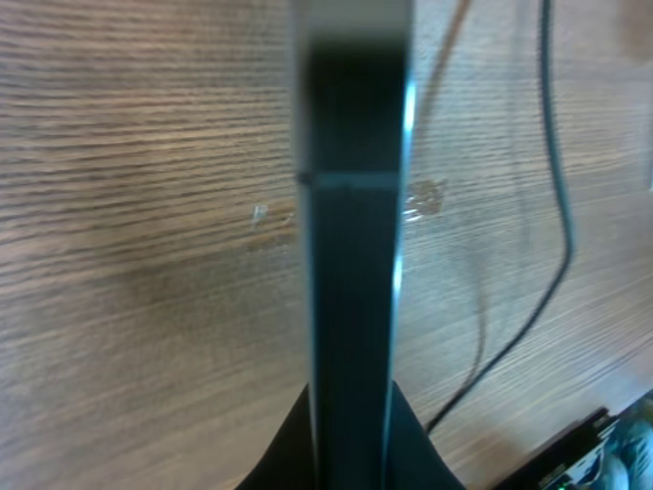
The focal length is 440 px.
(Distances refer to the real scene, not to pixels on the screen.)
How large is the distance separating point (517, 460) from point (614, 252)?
246mm

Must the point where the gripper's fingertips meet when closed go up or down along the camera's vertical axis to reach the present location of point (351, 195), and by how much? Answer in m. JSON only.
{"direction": "up", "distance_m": 0.039}

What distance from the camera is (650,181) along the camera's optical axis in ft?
0.984

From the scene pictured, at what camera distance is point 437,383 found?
0.269m

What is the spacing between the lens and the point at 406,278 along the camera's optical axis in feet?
0.677

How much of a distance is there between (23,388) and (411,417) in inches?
4.92

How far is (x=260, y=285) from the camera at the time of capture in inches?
6.52

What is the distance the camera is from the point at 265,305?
0.562 feet

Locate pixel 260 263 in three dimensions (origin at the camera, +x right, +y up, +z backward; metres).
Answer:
(-0.023, -0.007, -0.161)

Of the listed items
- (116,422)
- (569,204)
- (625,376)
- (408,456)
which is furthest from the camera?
(625,376)

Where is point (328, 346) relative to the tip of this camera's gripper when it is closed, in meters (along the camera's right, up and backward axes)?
(-0.005, 0.021, 0.038)

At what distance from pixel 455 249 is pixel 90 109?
16.5cm

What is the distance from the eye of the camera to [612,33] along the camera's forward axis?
20.5 centimetres

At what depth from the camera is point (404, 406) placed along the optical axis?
0.256 feet

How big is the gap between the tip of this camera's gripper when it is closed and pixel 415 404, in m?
0.190

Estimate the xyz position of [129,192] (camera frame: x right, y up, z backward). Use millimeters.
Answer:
(-55, 15, -128)

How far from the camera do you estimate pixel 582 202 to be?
261mm

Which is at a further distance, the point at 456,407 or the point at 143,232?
the point at 456,407

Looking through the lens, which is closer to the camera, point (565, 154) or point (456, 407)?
point (565, 154)

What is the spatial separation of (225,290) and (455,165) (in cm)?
10.9

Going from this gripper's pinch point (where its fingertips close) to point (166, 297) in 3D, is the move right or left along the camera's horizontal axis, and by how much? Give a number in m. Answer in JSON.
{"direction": "left", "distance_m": 0.058}

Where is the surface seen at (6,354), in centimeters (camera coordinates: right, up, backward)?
(-9.1, -3.1, -13.1)

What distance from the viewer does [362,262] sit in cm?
5.1

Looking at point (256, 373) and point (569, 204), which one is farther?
point (569, 204)

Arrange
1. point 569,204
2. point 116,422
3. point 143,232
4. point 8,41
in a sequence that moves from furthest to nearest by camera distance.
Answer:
point 569,204, point 116,422, point 143,232, point 8,41

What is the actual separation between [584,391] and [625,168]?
283 millimetres

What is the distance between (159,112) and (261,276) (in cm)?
6.7
